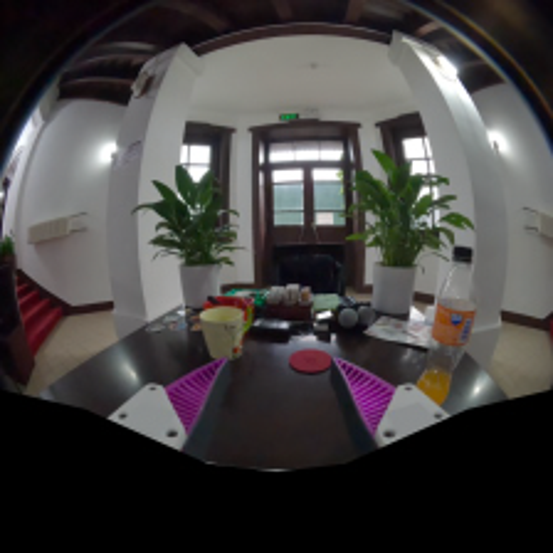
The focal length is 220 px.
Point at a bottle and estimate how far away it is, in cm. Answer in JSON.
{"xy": [455, 307], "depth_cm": 17.9}
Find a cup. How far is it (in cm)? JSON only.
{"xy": [220, 327], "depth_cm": 39.6}
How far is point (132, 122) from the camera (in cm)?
102.4
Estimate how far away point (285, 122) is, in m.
3.11
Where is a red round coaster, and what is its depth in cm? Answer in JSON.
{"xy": [309, 361], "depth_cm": 40.7}
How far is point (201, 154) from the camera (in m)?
3.33
